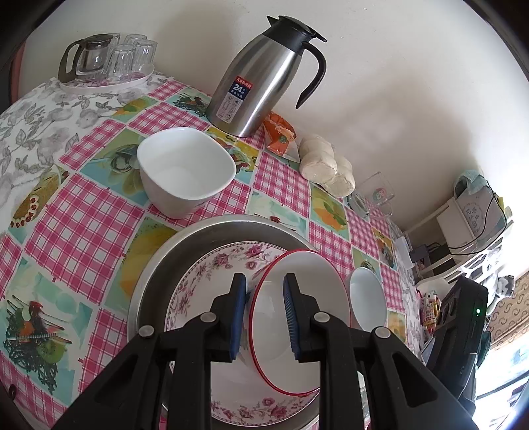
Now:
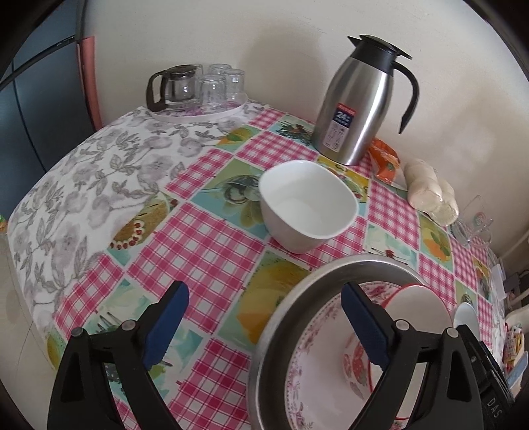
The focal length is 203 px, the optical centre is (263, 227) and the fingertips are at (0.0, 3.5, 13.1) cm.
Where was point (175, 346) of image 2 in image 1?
[70, 322]
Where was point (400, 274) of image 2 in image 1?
[278, 235]
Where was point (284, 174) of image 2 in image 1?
[164, 141]
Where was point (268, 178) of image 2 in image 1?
[147, 144]
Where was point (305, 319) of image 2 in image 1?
[176, 279]
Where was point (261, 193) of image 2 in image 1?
[139, 160]
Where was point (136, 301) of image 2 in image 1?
[33, 280]
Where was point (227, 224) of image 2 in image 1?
[110, 192]
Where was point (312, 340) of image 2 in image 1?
[188, 301]
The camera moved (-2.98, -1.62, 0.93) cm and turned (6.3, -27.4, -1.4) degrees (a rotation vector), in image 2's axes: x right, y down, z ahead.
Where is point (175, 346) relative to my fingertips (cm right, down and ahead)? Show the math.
In image 1: (70, 322)
Lens distortion: large, but it mostly cancels out here
With the camera's turn undone = (70, 322) rotated by (-6.3, 27.4, 1.4) degrees = (198, 319)
Parallax in y = 319 − 346 = -27 px
Pixels from centre = 319 − 227 = 92 px
Depth = (focal length × move down − pixels from centre × move ahead) / parallax = (203 × (-1.62) − 92 × 0.93) / (-27) = (-328.86 − 85.56) / (-27) = -414.42 / (-27) = 15.3 cm
Right of the camera ≈ -8.2 cm
Down from the camera ≈ 11.1 cm
Offset = (right, down, depth) − fingertips = (-8.2, 11.1, 15.3) − (0.0, 3.5, 13.1) = (-8.2, 7.6, 2.2) cm
Is that point where the fingertips would close? no
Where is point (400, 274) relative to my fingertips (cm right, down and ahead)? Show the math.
In image 1: (278, 235)
Lens distortion: too large to triangulate
Depth ≈ 17.7 cm
Right of the camera ≈ 14.6 cm
Down from the camera ≈ 5.0 cm
Offset = (right, down, depth) − fingertips = (14.6, 5.0, 17.7) − (0.0, 3.5, 13.1) = (14.6, 1.5, 4.6) cm
Is that point where the fingertips would close? no
